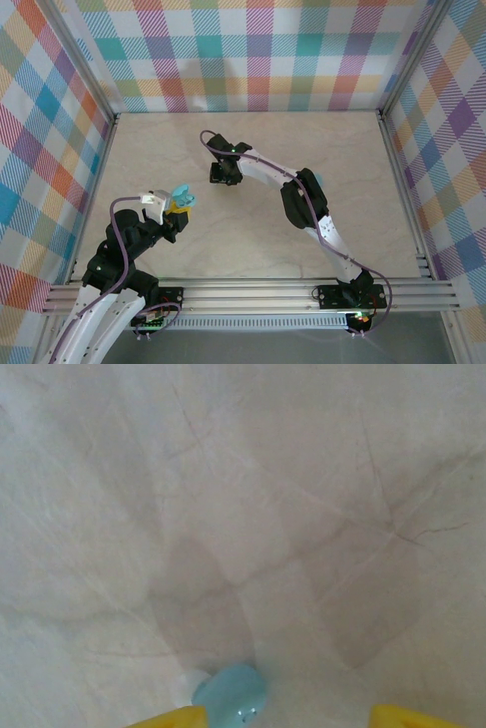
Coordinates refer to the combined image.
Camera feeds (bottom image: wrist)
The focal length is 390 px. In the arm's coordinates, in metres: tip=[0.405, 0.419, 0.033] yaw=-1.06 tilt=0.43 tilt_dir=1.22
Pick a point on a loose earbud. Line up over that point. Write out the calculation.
Loose earbud: pixel (228, 701)
Where the gripper would land: (301, 700)
Gap right in the picture: about -0.016 m
Gap up in the picture: about 0.003 m
Picture right, in the arm's axes = (cos(yaw), sin(yaw)) = (cos(-1.06), sin(-1.06)) = (0.489, -0.872)
Picture up, in the arm's axes = (-sin(yaw), cos(yaw)) = (0.872, 0.489)
Move = gap right * picture right + gap up * picture up = -0.016 * (0.489, -0.872) + 0.003 * (0.872, 0.489) = (-0.005, 0.015) m
New position = tip + move = (0.405, 0.419) + (-0.005, 0.015) = (0.400, 0.434) m
Distance to move = sqrt((-0.005)^2 + 0.015^2) = 0.016 m
Lined up already (within 0.02 m)? 0.016 < 0.02, so yes
